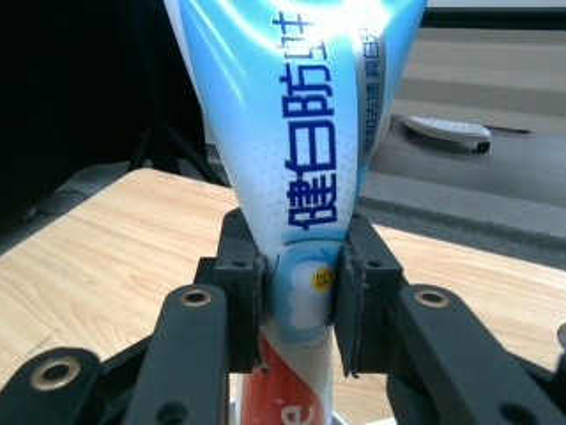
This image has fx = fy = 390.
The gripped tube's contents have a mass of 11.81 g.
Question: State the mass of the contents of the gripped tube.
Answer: The contents of the gripped tube have a mass of 11.81 g.

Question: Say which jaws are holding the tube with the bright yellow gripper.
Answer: The gripper isn't bright yellow; it is black, and its left and right jaws are squeezing the tube between them.

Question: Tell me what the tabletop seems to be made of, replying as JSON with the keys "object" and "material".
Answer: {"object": "tabletop", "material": "wood or wood-look laminate"}

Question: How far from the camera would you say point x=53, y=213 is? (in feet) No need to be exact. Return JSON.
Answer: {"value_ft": 5}

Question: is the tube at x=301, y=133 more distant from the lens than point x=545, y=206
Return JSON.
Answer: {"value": false}

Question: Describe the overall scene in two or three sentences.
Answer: A black two-jawed gripper is holding a shiny blue, white and red tube with Chinese characters printed on it. Below it is a light tabletop with a wood-grain look. The background shows dark and grey areas, with a pale object at the upper right.

